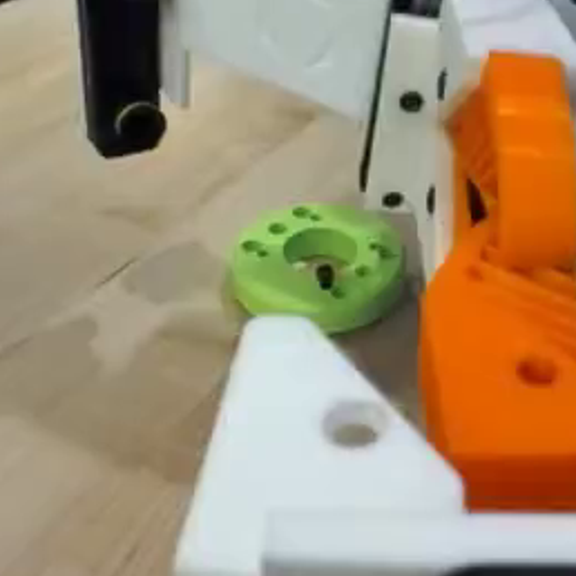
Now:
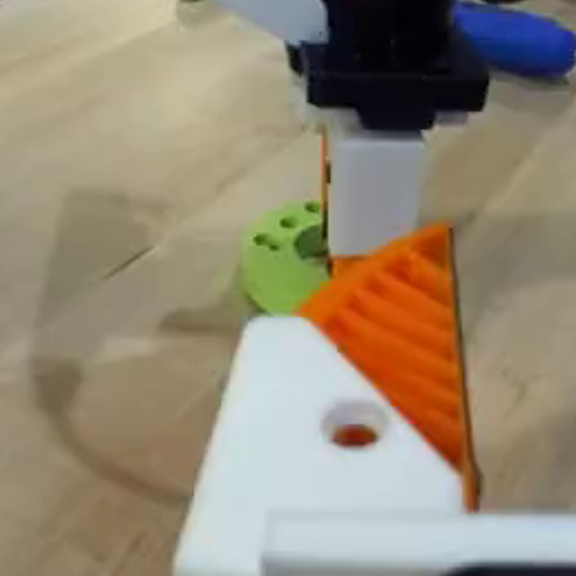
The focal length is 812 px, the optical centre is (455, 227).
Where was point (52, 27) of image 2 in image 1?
[36, 38]
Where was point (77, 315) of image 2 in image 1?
[66, 327]
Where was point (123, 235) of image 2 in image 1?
[112, 244]
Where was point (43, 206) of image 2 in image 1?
[30, 218]
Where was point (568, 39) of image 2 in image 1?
hidden
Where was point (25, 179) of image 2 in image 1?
[12, 191]
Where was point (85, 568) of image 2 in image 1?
out of view
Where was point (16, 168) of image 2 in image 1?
[3, 180]
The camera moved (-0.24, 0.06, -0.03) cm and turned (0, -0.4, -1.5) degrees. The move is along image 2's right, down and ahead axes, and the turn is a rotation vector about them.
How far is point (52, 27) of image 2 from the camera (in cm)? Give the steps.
Match in image 1: (36, 38)
Lens distortion: small
Corrected for the turn = (36, 38) rotated by (0, 0.4, 1.5) degrees = (48, 28)
Parallax in x = 48 - 52 = -4 px, too small to triangulate
Estimated depth ≈ 63.1 cm
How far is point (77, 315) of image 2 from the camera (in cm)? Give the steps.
Match in image 1: (66, 327)
Lens distortion: small
Corrected for the turn = (66, 327) rotated by (0, 0.4, 1.5) degrees = (70, 317)
Parallax in x = 70 - 77 = -7 px, too small to triangulate
Estimated depth ≈ 38.6 cm
